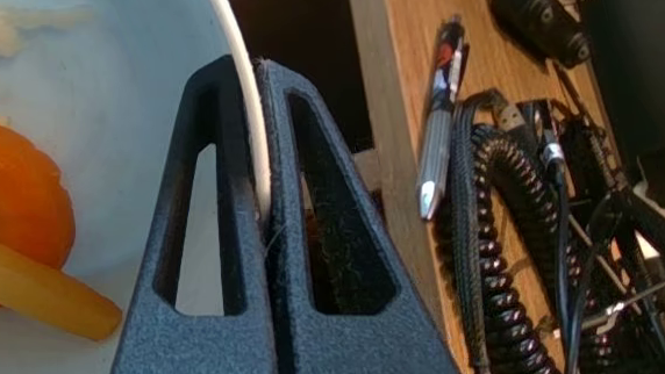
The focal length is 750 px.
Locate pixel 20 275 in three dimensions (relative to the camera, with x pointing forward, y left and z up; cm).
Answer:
(13.4, 5.8, -1.7)

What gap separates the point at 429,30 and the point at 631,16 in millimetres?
516

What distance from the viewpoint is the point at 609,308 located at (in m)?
0.38

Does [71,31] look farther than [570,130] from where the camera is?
No

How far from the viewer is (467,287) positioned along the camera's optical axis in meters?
0.29

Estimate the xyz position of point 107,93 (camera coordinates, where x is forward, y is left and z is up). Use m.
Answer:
(0.140, 0.043, 0.018)

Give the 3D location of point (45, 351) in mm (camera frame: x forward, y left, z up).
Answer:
(151, 59, -34)

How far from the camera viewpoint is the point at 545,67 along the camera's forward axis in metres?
0.52

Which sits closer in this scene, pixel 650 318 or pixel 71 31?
pixel 71 31

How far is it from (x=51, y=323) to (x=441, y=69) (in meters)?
0.24

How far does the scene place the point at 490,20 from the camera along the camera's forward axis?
45.0cm

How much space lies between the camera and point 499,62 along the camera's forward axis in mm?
440

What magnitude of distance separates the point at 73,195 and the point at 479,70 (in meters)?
0.30

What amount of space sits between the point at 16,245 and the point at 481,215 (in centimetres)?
19.9

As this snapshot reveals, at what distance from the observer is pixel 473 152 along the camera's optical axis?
317 millimetres

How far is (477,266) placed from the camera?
0.938 feet

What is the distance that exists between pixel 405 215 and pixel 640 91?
0.55m

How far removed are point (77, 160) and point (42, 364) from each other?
42 millimetres

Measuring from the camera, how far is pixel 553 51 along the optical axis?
0.48 metres

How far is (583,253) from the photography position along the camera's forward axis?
38.9 cm
